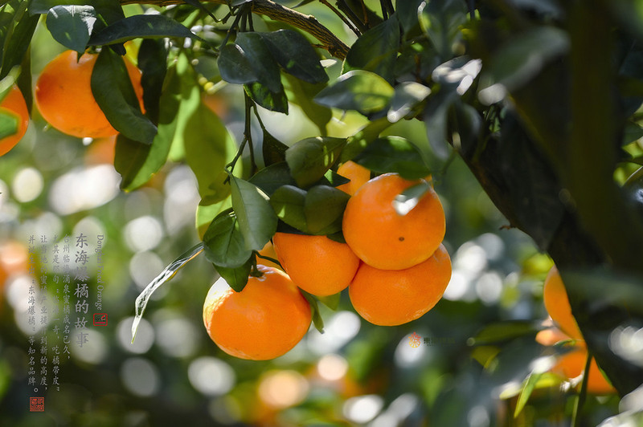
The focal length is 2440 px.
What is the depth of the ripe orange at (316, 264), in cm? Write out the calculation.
Edges: (272, 239), (358, 269)
True size ~ 5.1 cm
Size in the image = sqrt((358 - 272)**2 + (269 - 239)**2) = 91 px
Distance from the camera = focal length * true size / size in the image = 2440 * 5.1 / 91 = 136.7 cm
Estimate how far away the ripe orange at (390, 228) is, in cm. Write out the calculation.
Edges: (342, 222), (445, 222)
True size ~ 5.7 cm
Size in the image = 445 - 342 = 103 px
Distance from the camera = focal length * true size / size in the image = 2440 * 5.7 / 103 = 135.0 cm
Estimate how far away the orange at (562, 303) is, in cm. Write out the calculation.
Edges: (554, 265), (580, 341)
True size ~ 4.7 cm
Size in the image = sqrt((580 - 554)**2 + (341 - 265)**2) = 80 px
Distance from the camera = focal length * true size / size in the image = 2440 * 4.7 / 80 = 143.3 cm
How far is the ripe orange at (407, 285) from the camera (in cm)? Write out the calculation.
Edges: (349, 296), (452, 271)
True size ~ 5.9 cm
Size in the image = sqrt((452 - 349)**2 + (296 - 271)**2) = 106 px
Distance from the camera = focal length * true size / size in the image = 2440 * 5.9 / 106 = 135.8 cm
